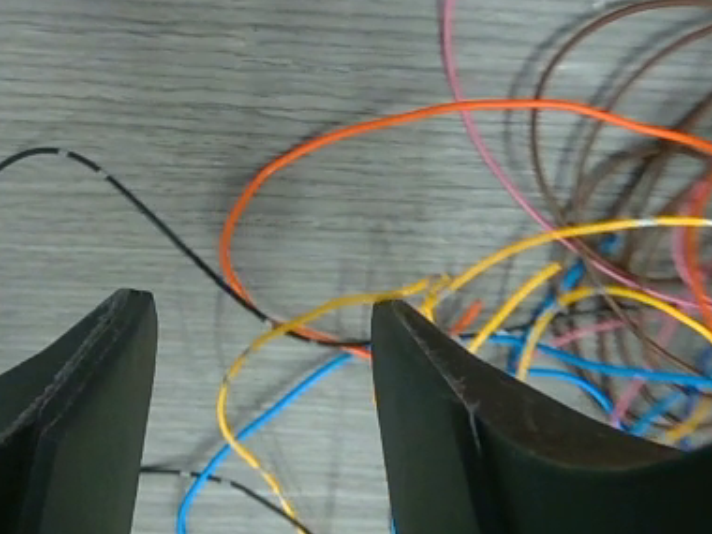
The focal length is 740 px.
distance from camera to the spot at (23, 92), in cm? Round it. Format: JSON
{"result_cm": 16}
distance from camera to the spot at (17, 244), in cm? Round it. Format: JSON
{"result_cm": 18}
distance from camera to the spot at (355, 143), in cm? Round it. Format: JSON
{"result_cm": 18}
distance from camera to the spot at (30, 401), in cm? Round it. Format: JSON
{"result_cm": 9}
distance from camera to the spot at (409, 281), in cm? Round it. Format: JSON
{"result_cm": 20}
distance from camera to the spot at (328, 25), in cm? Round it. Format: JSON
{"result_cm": 16}
